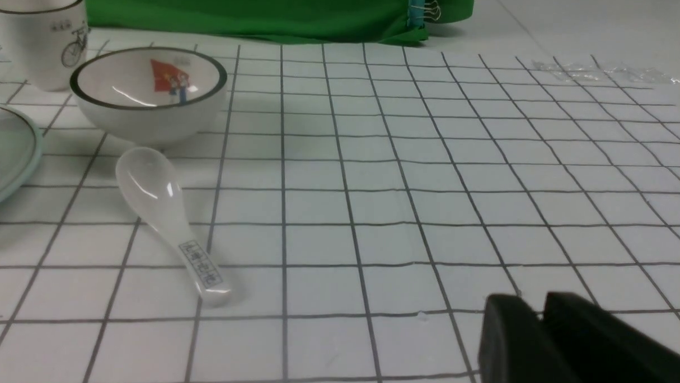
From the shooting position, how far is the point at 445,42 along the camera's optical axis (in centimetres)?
67.0

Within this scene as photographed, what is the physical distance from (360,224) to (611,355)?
0.262 m

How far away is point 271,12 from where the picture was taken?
0.622m

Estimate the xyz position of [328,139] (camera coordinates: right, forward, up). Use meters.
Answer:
(-0.010, 0.437, 0.045)

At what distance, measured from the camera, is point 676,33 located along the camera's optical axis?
817mm

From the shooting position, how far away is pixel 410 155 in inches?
17.14

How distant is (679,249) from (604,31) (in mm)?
514

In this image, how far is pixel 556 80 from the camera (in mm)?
611

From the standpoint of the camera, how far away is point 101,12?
60.0cm

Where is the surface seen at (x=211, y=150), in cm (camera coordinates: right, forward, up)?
(-10.1, 40.0, 3.2)

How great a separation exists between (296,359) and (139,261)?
0.113 metres

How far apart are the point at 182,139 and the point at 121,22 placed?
0.304 meters

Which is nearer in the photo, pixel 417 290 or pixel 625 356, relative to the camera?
pixel 625 356

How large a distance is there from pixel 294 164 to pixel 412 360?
7.25 inches

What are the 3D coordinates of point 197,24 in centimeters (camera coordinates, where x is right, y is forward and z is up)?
(-17.3, 62.1, 20.3)

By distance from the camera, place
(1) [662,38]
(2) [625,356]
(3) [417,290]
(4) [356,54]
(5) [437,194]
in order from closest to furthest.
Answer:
1. (2) [625,356]
2. (3) [417,290]
3. (5) [437,194]
4. (4) [356,54]
5. (1) [662,38]

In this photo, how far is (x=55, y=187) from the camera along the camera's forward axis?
0.344m

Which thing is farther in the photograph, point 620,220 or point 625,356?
point 620,220

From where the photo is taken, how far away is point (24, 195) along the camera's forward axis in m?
0.337

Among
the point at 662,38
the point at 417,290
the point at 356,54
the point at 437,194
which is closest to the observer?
the point at 417,290

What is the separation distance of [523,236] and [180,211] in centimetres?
24.2

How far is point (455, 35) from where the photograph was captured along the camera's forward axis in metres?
0.694

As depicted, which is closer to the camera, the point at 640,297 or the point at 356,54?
the point at 640,297
